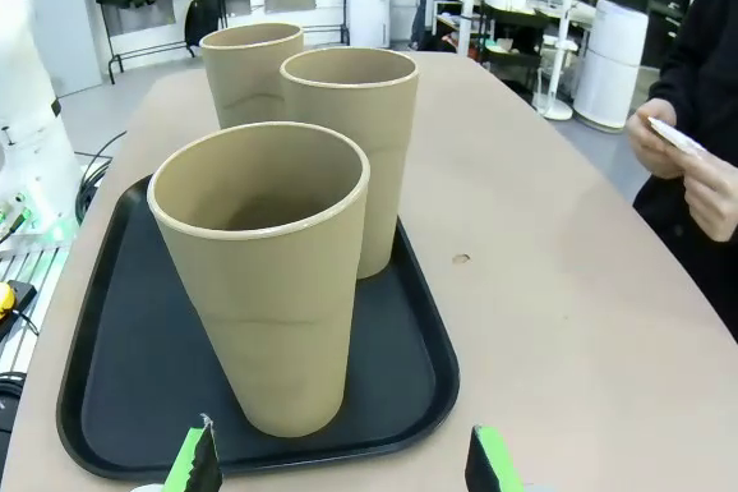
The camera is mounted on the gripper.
Relative position in the image: is the tray at [143, 371] right or left of the tan cup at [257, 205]?
Answer: left
Regarding the picture, is the tray at [143, 371] down or up from the tan cup?
Answer: down
Is the tan cup narrow enough for the jaws at an opening of 2 inches? (yes/no)
Answer: no
